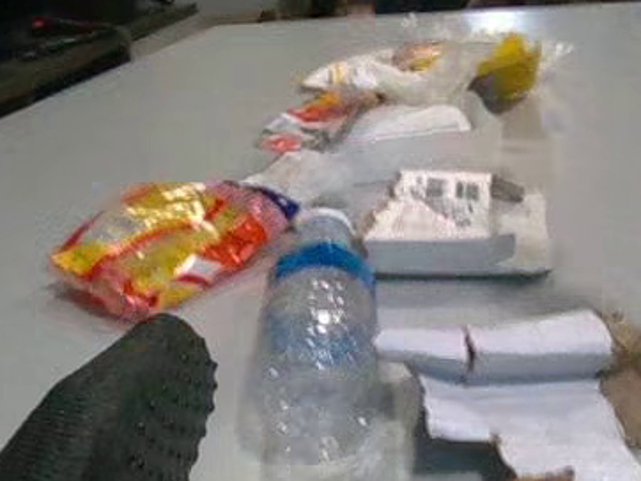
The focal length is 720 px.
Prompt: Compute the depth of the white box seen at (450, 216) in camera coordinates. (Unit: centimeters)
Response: 37.2 centimeters

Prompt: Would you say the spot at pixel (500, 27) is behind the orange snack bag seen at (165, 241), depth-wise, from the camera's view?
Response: yes

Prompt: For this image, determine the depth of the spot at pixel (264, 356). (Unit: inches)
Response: 10.3 inches

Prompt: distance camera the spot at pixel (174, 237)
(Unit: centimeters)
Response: 39.8 centimeters

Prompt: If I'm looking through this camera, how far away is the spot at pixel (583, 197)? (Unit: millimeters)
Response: 431 millimeters

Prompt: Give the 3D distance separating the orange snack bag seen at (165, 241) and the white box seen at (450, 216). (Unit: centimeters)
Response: 15.2 centimeters

